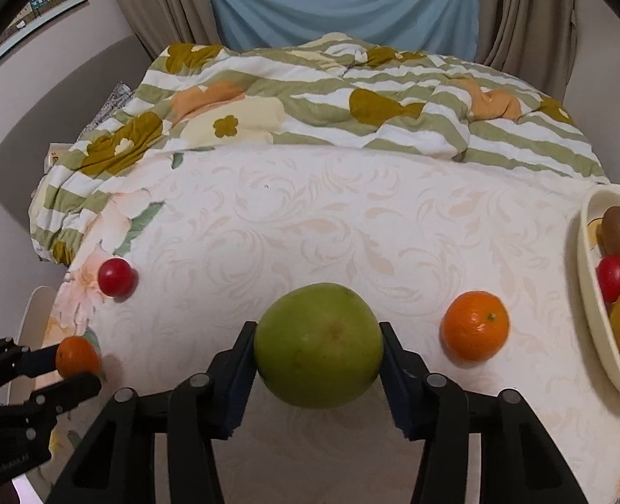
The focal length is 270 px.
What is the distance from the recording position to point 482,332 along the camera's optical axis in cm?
10.0

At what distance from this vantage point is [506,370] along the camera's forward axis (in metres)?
0.110

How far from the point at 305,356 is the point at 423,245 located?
0.115 m

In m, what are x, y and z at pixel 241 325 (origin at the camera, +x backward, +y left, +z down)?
(-0.152, 0.041, 0.044)

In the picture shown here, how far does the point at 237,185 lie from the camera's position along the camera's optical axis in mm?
219

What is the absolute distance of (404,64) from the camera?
2.297 ft

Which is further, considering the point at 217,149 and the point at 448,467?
the point at 217,149

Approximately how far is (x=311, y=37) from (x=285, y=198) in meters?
1.355

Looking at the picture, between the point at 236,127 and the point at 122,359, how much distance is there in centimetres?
57.0

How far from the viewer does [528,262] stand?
14.0 centimetres

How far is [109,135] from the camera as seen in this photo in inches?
26.54

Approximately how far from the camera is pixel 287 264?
0.557 feet

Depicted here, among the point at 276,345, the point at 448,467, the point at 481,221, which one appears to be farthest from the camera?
the point at 481,221

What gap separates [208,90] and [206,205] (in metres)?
0.660

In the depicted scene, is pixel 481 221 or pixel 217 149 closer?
pixel 481 221

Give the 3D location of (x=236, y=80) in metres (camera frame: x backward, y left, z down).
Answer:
(-0.652, 0.220, -0.511)

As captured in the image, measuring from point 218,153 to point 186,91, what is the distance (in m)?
0.652

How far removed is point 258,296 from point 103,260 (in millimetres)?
180

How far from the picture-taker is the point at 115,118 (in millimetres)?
702

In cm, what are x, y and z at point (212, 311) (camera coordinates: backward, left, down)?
(-16.1, 6.2, 3.7)

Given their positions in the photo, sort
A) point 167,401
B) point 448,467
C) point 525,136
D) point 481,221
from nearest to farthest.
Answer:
point 448,467
point 167,401
point 481,221
point 525,136

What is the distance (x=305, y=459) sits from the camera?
0.351 ft

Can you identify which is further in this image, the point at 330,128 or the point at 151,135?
the point at 151,135
